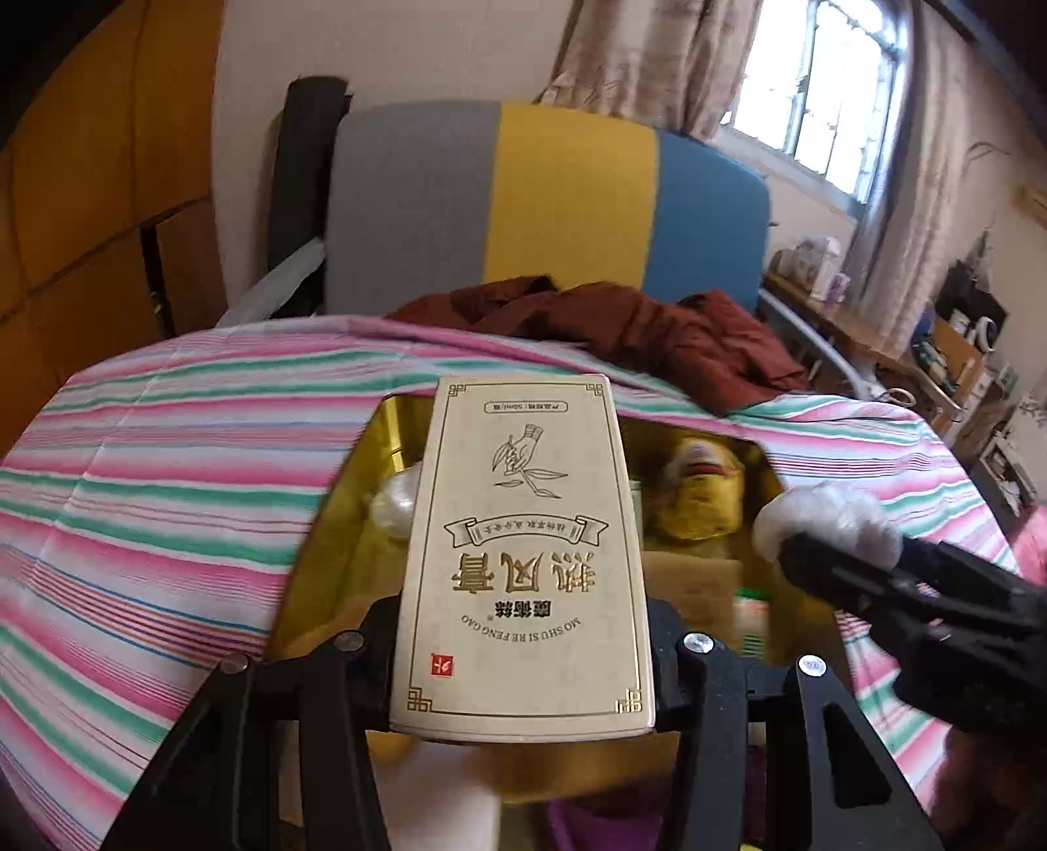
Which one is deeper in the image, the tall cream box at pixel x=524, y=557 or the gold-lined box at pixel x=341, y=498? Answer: The gold-lined box
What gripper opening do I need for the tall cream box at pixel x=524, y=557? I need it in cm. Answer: 5.0cm
